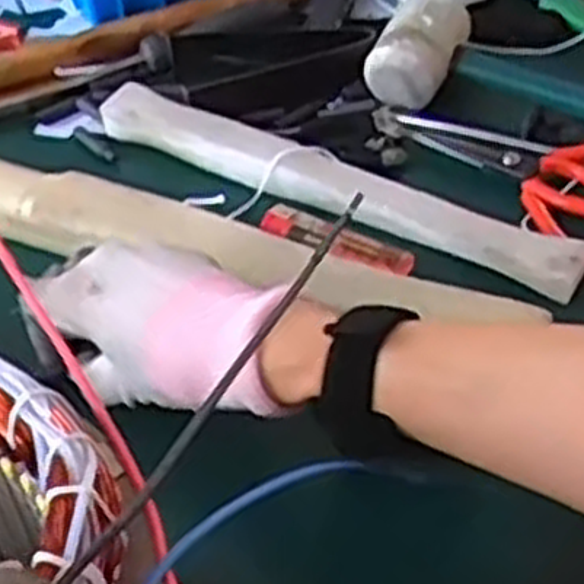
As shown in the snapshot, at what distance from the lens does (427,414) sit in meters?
0.394

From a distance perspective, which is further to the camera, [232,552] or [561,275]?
[561,275]

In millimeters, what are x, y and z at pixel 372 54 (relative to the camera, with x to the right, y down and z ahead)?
(50, -142, 671)

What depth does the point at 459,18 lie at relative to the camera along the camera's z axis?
668mm

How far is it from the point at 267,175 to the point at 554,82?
0.633 feet

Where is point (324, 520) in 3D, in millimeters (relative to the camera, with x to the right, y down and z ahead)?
(15, 106, 487)

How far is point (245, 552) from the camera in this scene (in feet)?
1.639

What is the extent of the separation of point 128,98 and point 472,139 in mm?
204

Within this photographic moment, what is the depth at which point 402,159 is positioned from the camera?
2.094ft

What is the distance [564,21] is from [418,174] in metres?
0.188

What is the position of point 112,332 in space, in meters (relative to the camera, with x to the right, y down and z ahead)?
(-0.074, 0.018, 0.457)

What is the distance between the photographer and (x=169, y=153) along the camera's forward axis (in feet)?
2.101

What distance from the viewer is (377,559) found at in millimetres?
483

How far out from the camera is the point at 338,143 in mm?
648

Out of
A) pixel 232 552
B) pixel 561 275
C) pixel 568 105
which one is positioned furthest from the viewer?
pixel 568 105

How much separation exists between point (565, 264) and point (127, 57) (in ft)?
1.033

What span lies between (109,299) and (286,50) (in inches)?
11.81

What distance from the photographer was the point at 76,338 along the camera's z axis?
18.75 inches

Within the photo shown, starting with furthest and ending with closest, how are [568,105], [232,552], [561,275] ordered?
[568,105]
[561,275]
[232,552]

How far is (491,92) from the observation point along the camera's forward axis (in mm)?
663

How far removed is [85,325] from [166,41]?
0.935ft
